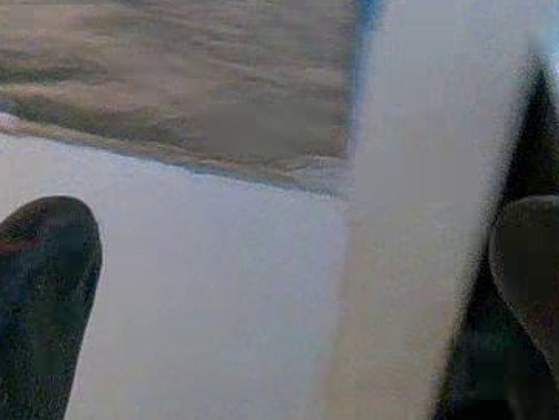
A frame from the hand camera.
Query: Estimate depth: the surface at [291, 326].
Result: 0.539 m
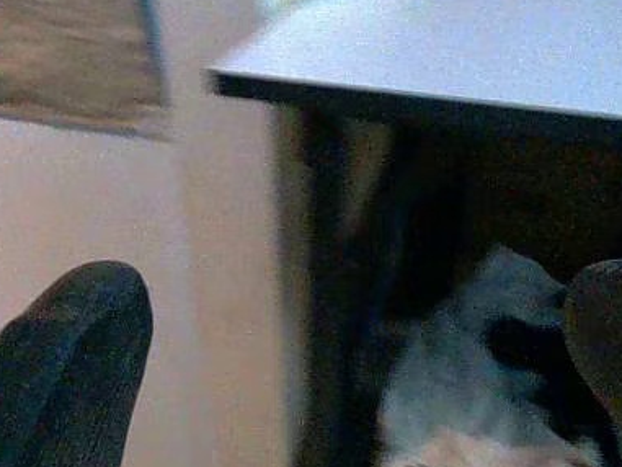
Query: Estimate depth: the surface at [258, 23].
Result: 0.458 m
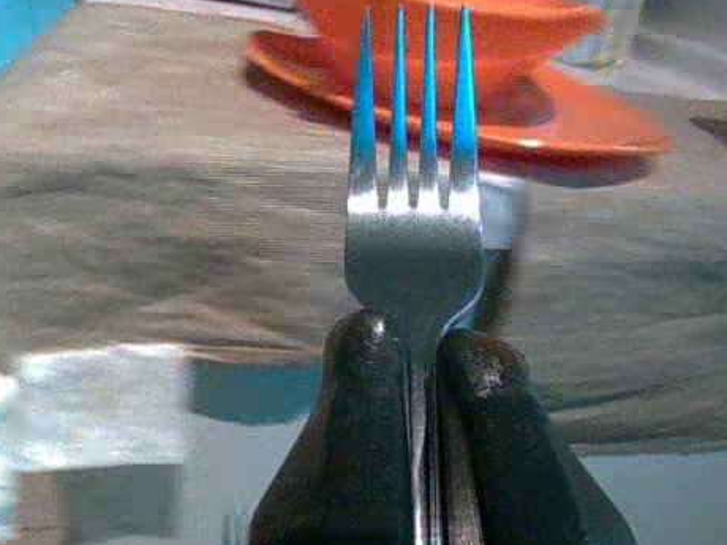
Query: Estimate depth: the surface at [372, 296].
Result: 0.112 m
